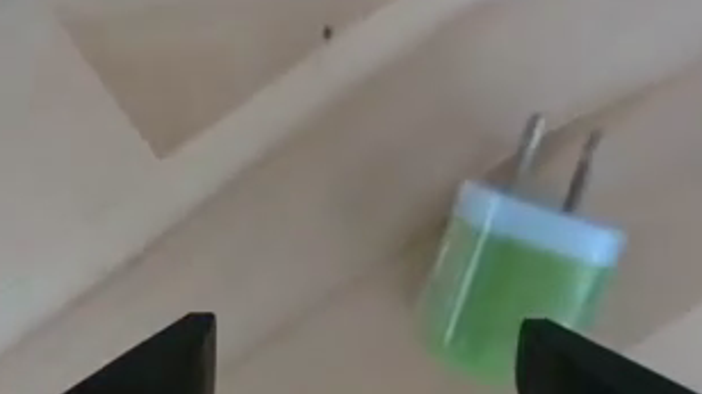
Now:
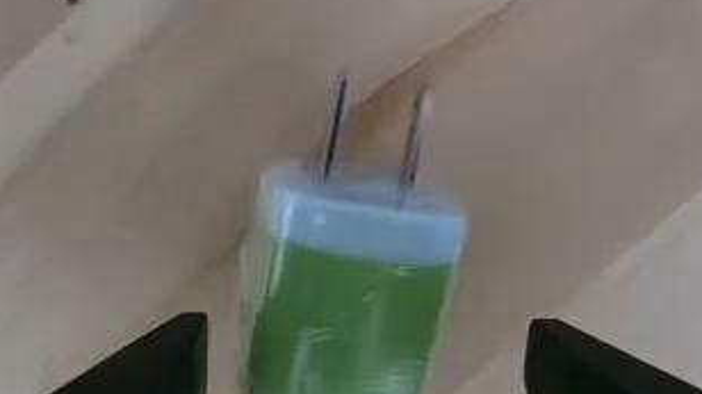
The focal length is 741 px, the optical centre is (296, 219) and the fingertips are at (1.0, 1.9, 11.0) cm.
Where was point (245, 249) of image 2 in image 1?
[444, 236]
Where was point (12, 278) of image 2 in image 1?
[244, 241]
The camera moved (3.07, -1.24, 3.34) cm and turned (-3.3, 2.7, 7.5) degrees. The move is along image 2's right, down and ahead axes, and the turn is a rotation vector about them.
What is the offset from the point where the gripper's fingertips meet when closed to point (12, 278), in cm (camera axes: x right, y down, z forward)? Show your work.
Match in image 1: (244, 241)
Lens distortion: small
With the camera's turn undone = (244, 241) rotated by (3.3, -2.7, -7.5) degrees = (209, 207)
Disparity in x = 209 - 12 = 197 px
Pixels from centre = 209 - 296 = -87 px
Depth = (focal length * move right - pixels from centre * move ahead) / disparity = (741 * 3.07 - (-87) * 3.34) / 197 = (2274.87 - (-290.58)) / 197 = 2565.45 / 197 = 13.0 cm
Right of the camera = (x - centre x) * depth / focal length = (12 - 296) * 13.0 / 741 = -5.0 cm
Down from the camera = (y - centre y) * depth / focal length = (278 - 219) * 13.0 / 741 = 1.0 cm
Offset = (right, down, depth) - fingertips = (-5.0, 1.0, 13.0) - (1.0, 1.9, 11.0) = (-6.0, -0.9, 2.0) cm
Is that point where the fingertips would close? no
